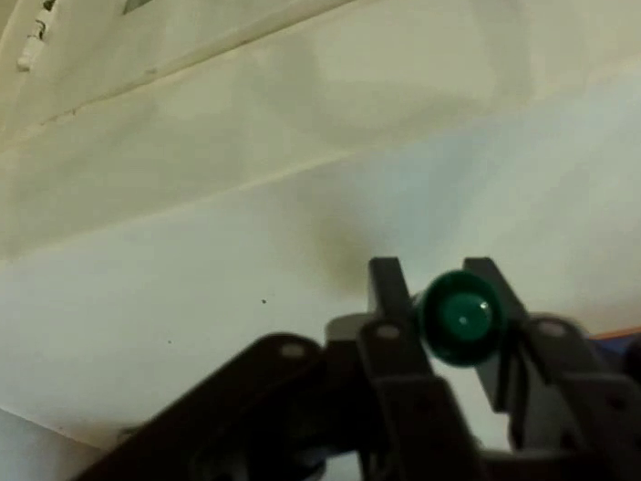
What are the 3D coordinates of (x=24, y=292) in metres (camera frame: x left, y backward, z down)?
(0.109, -0.246, 0.019)

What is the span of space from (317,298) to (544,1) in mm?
128

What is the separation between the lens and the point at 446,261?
225 millimetres

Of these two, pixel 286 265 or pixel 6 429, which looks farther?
pixel 6 429

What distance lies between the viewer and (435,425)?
3.72 inches

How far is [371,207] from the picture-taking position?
7.86 inches

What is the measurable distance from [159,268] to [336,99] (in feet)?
0.287

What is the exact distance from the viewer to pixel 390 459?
0.298ft

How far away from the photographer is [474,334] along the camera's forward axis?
0.470 feet

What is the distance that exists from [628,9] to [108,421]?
0.318 m

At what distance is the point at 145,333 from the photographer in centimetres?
27.4

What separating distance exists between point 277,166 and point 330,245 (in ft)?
0.127

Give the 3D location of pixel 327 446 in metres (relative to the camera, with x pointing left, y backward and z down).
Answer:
(-0.001, -0.125, 0.038)

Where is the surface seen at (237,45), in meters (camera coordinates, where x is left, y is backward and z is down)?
(0.034, -0.271, -0.080)

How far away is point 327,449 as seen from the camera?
12.5 centimetres

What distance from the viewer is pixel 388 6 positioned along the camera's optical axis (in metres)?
0.202

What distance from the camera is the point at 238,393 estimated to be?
10.9cm

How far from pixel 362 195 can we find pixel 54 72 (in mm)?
236

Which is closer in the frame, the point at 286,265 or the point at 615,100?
the point at 615,100

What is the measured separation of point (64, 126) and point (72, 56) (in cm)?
11.5

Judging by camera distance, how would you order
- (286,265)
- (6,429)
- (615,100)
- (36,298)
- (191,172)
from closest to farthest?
(615,100)
(191,172)
(286,265)
(36,298)
(6,429)

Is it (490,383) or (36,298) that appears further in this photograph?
(36,298)

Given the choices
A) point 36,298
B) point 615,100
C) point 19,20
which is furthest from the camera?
point 19,20
